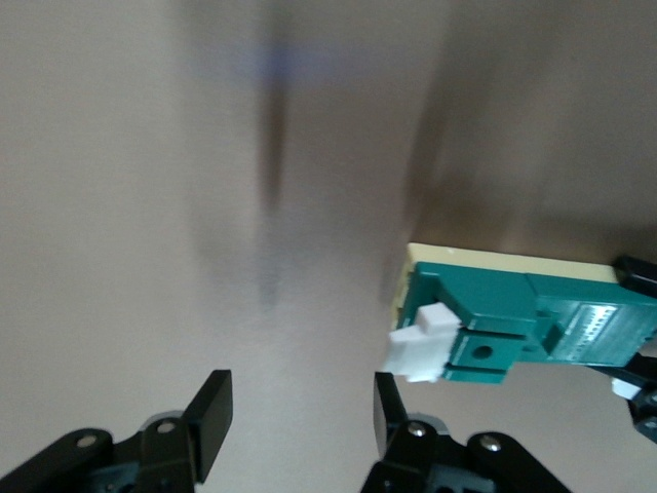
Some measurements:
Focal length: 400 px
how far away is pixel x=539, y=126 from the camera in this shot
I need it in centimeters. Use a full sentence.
Pixel x=539, y=126 is at a depth of 15.8 cm.

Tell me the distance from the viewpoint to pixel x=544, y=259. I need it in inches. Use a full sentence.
The depth of pixel x=544, y=259 is 7.5 in.

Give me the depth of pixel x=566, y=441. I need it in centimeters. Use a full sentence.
In this image, the depth of pixel x=566, y=441 is roughly 28.5 cm.

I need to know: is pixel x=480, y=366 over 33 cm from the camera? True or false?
false

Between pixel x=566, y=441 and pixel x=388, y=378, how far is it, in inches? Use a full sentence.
The real-world distance between pixel x=388, y=378 and pixel x=566, y=441 is approximately 8.8 in.

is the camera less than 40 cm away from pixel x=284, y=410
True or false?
true

